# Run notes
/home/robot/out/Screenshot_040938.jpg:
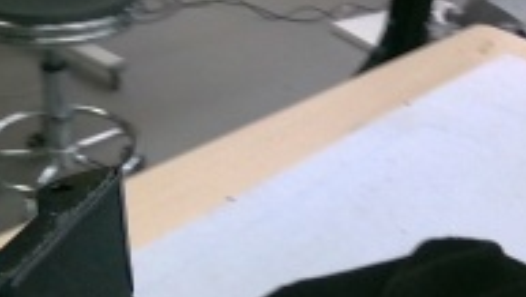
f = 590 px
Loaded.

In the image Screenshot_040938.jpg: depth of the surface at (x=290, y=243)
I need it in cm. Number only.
33.7
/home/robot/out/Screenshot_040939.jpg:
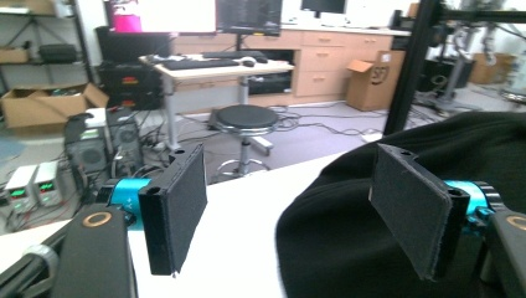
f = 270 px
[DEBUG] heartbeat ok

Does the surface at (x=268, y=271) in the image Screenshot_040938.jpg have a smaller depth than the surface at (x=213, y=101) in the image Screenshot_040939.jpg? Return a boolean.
True
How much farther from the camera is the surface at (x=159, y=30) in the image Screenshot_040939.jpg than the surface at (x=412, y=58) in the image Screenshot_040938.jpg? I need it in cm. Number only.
91.0
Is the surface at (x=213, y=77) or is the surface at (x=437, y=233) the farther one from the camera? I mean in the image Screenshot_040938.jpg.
surface at (x=213, y=77)
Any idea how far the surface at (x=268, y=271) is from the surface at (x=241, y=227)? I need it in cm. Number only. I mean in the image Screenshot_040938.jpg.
3.8
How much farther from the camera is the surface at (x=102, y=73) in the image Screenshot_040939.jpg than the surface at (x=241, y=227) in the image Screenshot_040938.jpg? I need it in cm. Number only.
205.5
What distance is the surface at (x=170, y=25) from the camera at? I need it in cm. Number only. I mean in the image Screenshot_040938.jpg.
213.1
